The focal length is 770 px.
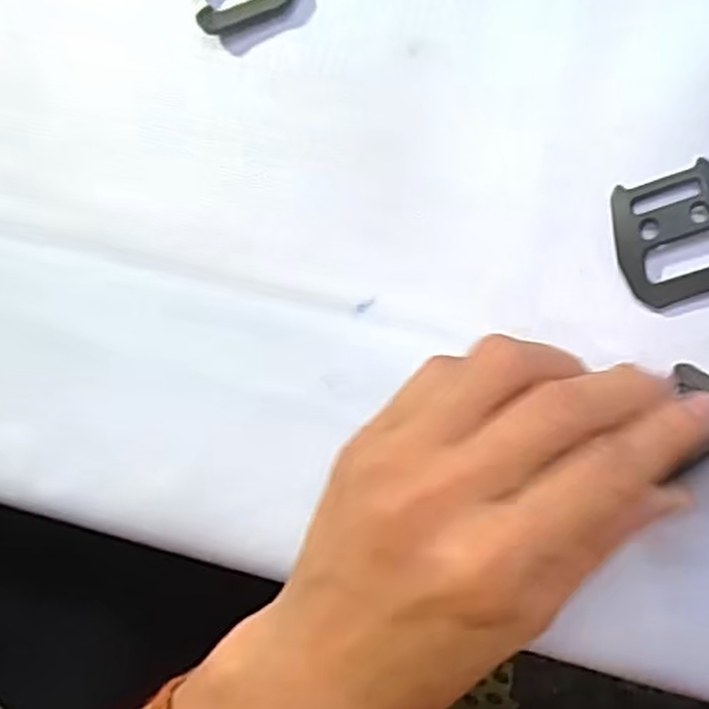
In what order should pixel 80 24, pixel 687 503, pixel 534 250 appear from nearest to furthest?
pixel 687 503 < pixel 534 250 < pixel 80 24

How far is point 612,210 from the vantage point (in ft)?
0.740

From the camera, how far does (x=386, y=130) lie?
0.853 ft

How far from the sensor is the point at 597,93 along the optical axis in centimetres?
23.2

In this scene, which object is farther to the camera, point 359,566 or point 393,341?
point 393,341

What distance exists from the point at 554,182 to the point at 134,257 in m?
0.151

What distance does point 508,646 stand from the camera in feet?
0.636

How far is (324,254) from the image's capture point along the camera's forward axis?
268mm

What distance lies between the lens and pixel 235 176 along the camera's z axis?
0.286 metres

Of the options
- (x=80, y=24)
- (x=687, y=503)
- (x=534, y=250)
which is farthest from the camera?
(x=80, y=24)

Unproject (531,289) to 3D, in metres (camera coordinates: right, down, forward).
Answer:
(0.056, -0.020, 0.235)

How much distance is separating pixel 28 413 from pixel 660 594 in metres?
0.226

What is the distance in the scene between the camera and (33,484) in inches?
12.02

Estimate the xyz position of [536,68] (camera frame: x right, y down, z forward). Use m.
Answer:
(0.059, -0.089, 0.241)

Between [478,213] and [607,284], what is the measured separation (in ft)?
0.155

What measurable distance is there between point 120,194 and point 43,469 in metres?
0.100

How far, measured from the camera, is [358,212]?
0.862 feet

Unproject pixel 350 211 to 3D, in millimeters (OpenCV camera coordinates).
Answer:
(2, -46, 264)

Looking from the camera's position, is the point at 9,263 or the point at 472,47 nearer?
the point at 472,47

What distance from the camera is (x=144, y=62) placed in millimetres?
301

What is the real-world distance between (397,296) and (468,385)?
0.069 meters

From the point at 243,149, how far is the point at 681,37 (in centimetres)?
14.8

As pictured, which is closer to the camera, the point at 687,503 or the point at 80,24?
the point at 687,503
